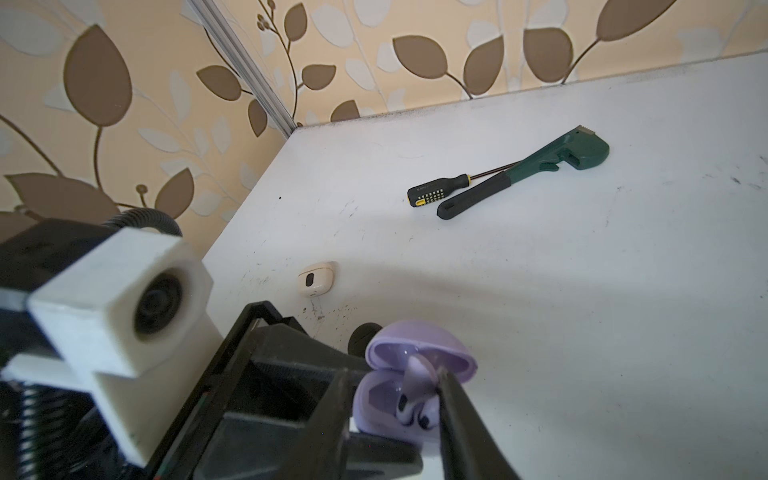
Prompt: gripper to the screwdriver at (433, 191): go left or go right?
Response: right

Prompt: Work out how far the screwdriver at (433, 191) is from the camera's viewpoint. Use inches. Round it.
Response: 15 in

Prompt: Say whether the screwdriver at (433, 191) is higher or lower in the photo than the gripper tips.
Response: higher

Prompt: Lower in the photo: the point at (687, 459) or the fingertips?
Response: the point at (687, 459)

